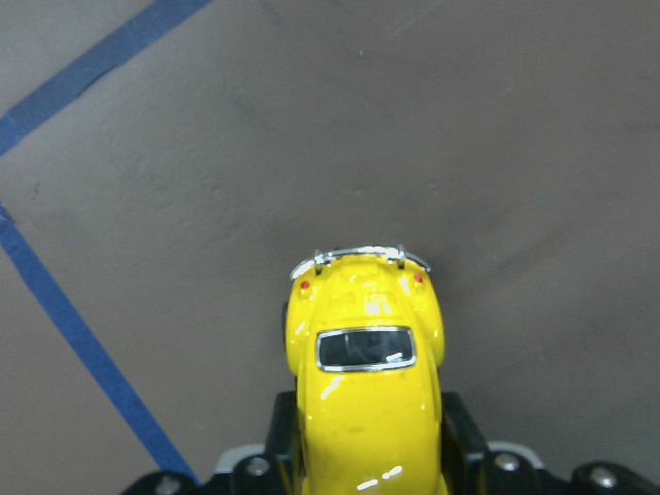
**Question:** How far is the point at (603,453) away from the point at (167,409)? Give it in cm. A rough figure will do.
**Answer:** around 16 centimetres

**Question:** Okay, the point at (274,322) versus the point at (317,443): which one's closer to the camera?
**Answer:** the point at (317,443)

**Question:** Please report the distance between the lens and the point at (514,132). Give it in cm. A rough figure will do.
**Answer:** around 16 centimetres

**Question:** What is the Euclidean distance between the point at (514,132) and the point at (537,351)? Give it in cm. A rough figure will do.
**Answer:** around 8 centimetres

**Question:** depth of the point at (277,86)
Give it in cm. A rough figure will do.
**Answer:** around 16 centimetres

**Question:** Say the depth of the point at (603,453). Give it in cm. A rough figure will do.
**Answer:** around 17 centimetres

**Question:** What's the range from the camera to the point at (167,409)? Give it in cm. A rough figure will do.
**Answer:** around 18 centimetres

**Question:** Now find how far the point at (274,322) is from the point at (277,86). Give it in cm. A rough figure will do.
**Answer:** around 8 centimetres

